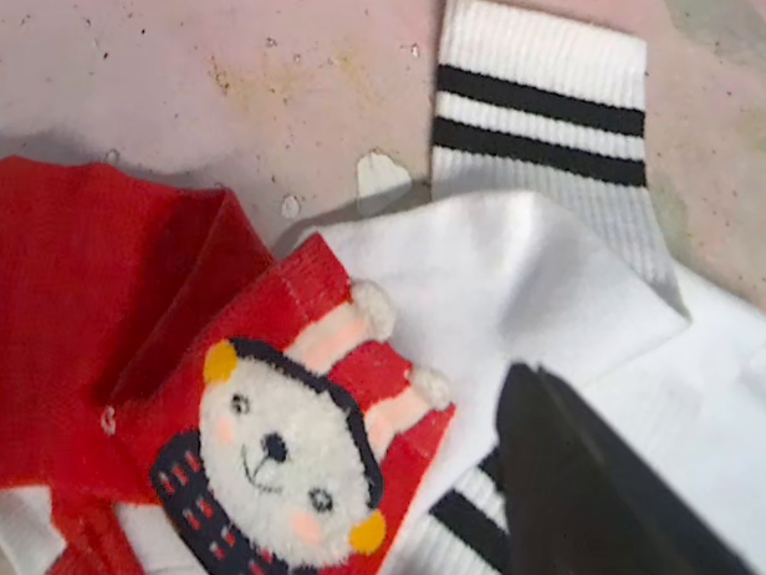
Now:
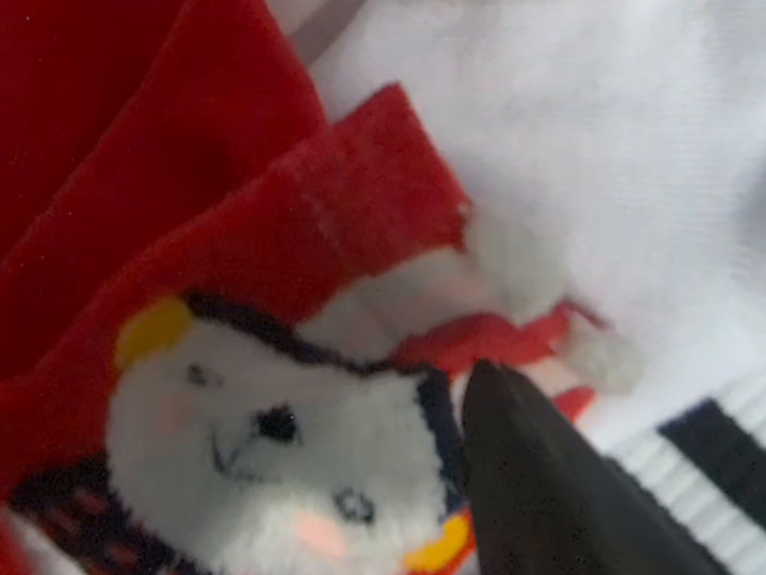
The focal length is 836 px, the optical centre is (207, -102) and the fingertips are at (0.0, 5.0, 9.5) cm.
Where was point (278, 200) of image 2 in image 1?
[272, 285]
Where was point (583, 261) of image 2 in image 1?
[432, 359]
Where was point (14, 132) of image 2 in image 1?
[137, 286]
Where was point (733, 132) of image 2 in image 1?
[491, 283]
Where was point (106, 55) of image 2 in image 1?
[177, 249]
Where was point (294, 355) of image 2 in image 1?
[287, 373]
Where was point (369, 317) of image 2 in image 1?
[323, 349]
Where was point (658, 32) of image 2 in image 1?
[449, 233]
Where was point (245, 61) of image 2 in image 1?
[246, 254]
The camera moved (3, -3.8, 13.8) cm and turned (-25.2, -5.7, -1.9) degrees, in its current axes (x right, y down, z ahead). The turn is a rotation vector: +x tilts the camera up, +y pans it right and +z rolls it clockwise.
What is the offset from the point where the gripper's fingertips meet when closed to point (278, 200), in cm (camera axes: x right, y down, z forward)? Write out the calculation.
In image 1: (272, 285)
Lens distortion: small, but non-square pixels can throw off triangulation
Depth ≈ 9.3 cm
Right of the camera ≈ 0.8 cm
Down from the camera ≈ 3.1 cm
Offset = (right, down, depth) - fingertips = (0.8, 3.1, 9.3) - (0.0, 5.0, 9.5) = (0.8, -1.9, -0.2) cm
Between the fingers? maybe
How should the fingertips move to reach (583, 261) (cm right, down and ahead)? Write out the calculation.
In image 1: (432, 359)
Lens distortion: small, but non-square pixels can throw off triangulation
Depth ≈ 13.2 cm
Right of the camera ≈ 6.0 cm
Down from the camera ≈ 5.4 cm
Offset = (right, down, depth) - fingertips = (6.0, 5.4, 13.2) - (0.0, 5.0, 9.5) = (6.0, 0.4, 3.7) cm
Between the fingers? no
